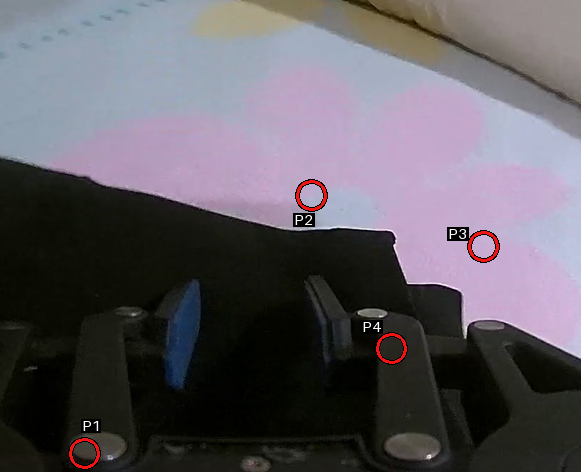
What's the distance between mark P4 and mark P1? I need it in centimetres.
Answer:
5.1 centimeters
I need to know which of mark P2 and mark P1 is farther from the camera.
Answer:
Looks like mark P2.
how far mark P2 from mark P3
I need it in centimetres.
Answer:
My estimate is 8.4 centimeters.
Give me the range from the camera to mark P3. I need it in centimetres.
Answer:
24.1 centimeters, roughly.
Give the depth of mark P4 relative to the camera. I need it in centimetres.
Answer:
I'd say 8.7 centimeters.
